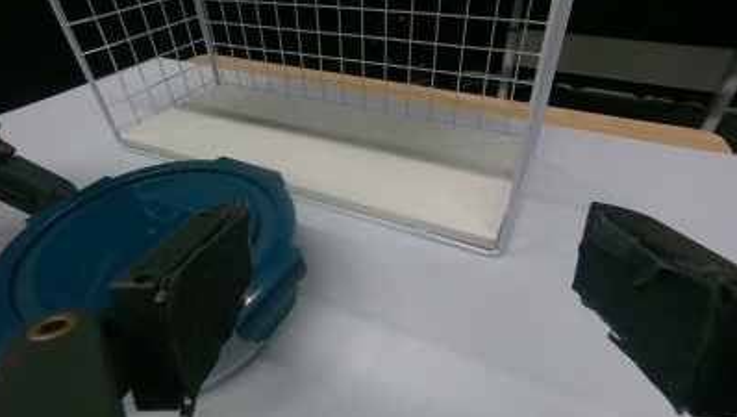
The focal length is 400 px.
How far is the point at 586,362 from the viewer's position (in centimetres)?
22.0

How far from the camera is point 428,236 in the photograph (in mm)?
299

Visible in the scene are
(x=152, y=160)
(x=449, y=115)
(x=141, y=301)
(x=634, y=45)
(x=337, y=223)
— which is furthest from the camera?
(x=634, y=45)

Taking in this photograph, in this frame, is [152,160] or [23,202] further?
[152,160]

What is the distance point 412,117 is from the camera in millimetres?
427

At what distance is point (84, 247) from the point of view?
211mm

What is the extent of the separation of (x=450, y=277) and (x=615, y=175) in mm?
206

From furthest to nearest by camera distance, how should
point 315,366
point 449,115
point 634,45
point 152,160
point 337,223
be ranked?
point 634,45 → point 449,115 → point 152,160 → point 337,223 → point 315,366

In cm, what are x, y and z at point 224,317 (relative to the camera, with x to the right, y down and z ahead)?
(-2.9, 2.2, 8.1)

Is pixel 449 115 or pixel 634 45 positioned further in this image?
pixel 634 45

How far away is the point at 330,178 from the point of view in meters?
0.343

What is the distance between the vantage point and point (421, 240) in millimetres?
301

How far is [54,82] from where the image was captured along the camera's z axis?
67.4 cm

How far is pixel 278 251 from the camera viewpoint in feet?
0.648

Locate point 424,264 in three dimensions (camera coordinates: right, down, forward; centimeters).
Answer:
(3.9, 3.9, 28.1)

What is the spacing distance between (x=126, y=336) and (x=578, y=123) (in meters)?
0.507

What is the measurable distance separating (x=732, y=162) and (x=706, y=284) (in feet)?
1.409

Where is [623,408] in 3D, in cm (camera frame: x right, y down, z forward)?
(12.8, 10.0, 20.0)

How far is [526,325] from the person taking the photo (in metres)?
0.240

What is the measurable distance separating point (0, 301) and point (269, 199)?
12.6cm

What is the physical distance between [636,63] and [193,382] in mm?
1772

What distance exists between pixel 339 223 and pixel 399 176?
2.60 inches

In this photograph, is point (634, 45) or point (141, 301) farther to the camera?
point (634, 45)
